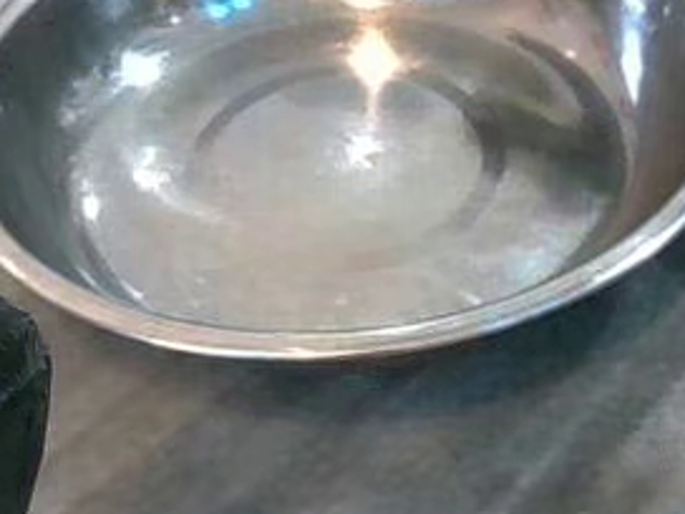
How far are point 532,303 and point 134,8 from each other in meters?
0.139

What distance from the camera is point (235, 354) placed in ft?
0.535

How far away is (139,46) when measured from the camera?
0.254 metres

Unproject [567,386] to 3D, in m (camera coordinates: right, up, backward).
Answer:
(0.040, -0.023, -0.182)

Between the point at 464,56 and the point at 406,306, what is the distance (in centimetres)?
7.4

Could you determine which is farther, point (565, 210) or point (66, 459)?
point (565, 210)

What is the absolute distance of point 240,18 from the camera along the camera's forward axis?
260mm

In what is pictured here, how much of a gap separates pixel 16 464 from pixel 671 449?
0.119m

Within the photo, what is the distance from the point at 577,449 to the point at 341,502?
41mm

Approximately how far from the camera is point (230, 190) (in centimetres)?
22.3

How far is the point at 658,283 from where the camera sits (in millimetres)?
197

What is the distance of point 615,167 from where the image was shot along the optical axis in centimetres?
21.7

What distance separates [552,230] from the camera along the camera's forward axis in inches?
8.19

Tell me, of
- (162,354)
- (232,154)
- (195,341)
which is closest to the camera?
(195,341)

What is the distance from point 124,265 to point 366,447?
6.7 cm

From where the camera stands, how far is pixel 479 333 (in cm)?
16.2

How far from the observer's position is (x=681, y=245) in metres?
0.203

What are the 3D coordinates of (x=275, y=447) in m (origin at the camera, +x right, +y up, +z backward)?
(-0.012, -0.033, -0.178)

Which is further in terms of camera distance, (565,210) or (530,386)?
(565,210)

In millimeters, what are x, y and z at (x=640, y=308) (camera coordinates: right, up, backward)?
(55, -10, -193)

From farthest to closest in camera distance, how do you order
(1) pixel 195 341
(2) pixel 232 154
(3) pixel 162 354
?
(2) pixel 232 154, (3) pixel 162 354, (1) pixel 195 341

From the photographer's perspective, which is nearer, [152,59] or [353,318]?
[353,318]
